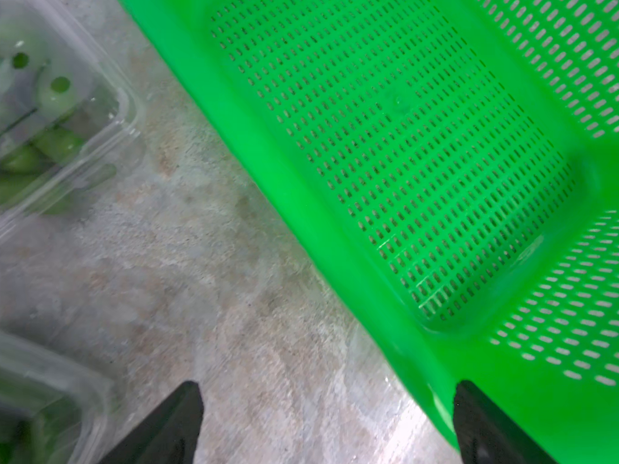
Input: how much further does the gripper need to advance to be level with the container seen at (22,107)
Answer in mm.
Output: 110 mm.
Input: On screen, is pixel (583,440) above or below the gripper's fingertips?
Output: In the image, pixel (583,440) is below the gripper's fingertips.
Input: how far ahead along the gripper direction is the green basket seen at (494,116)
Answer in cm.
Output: 18.8 cm forward.
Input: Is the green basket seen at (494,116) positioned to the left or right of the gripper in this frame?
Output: Right, I think.
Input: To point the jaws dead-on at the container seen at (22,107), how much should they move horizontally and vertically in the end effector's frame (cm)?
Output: It's 16.5 cm to the left and 6.5 cm up in the gripper's frame.
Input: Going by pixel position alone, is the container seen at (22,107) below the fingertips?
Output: No.
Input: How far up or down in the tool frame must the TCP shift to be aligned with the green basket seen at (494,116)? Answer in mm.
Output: Go 47 mm up.
